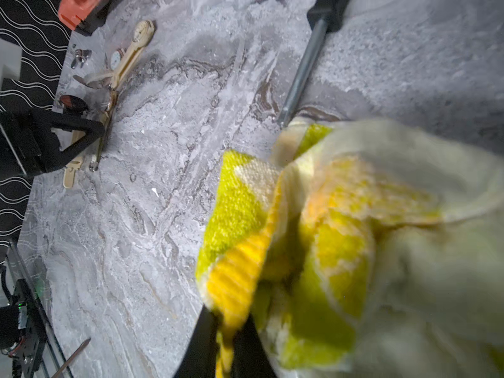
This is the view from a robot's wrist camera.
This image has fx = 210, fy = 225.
### from the fingertips, is the black-handled screwdriver at pixel x=326, y=14 under 8.7in away
(yes/no)
Yes

### Which way to the cloth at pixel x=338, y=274 from the tool tip, left or right?
Right

